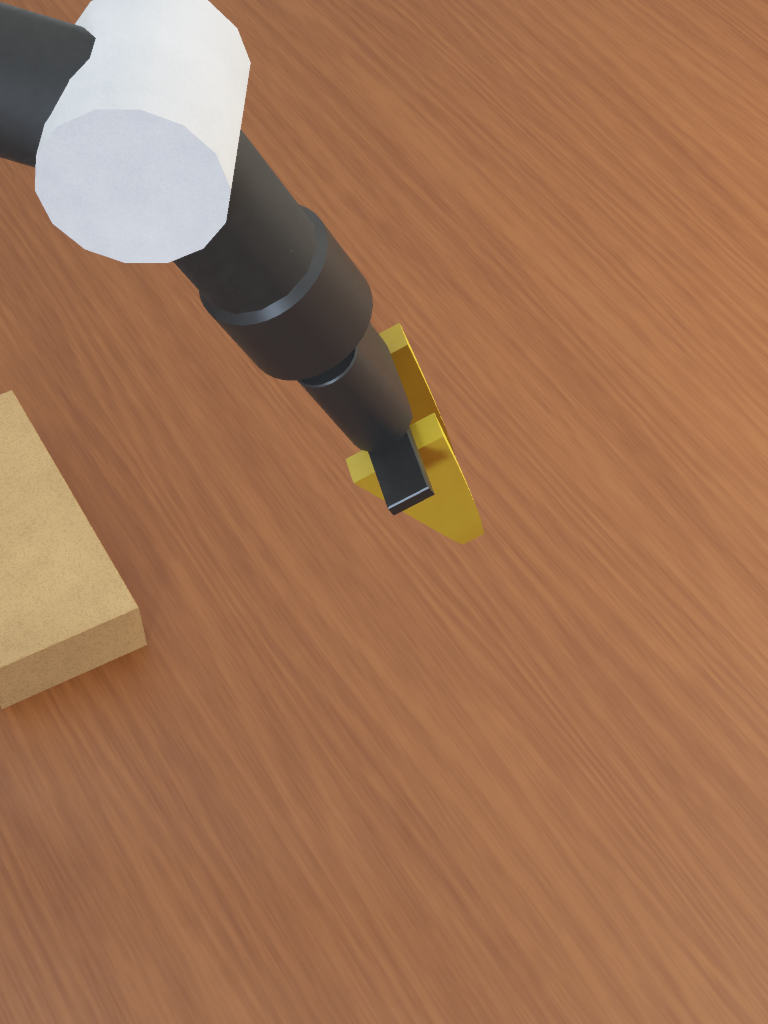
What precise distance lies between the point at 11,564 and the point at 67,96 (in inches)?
21.26

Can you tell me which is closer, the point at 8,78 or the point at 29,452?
the point at 8,78

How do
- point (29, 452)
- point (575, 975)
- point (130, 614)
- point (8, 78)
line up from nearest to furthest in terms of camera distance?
point (8, 78)
point (575, 975)
point (130, 614)
point (29, 452)

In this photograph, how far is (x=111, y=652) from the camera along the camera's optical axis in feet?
3.22

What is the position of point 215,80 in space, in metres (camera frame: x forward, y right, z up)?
(0.496, -0.048, 0.123)

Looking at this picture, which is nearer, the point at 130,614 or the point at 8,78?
the point at 8,78

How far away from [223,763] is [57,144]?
1.698ft

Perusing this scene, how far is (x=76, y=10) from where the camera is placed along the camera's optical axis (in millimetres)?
1416

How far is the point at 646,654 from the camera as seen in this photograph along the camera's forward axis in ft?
3.21

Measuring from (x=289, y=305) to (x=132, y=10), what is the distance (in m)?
0.10

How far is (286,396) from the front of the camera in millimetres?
1120

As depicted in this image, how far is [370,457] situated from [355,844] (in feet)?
1.12

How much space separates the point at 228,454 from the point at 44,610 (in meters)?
0.18

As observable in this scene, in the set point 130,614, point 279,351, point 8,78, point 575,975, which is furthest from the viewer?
point 130,614

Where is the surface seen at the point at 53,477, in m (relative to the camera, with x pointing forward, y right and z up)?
(1.030, -0.196, 0.021)

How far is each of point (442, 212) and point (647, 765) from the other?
18.67 inches

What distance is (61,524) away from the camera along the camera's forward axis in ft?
3.30

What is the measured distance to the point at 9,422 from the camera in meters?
1.06

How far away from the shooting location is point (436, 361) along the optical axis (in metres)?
1.14

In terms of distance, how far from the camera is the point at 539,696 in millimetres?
961

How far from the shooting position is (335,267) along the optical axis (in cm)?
56.3

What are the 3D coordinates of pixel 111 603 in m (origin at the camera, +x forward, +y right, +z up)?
(0.967, -0.152, -0.051)

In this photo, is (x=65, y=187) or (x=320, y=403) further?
(x=320, y=403)
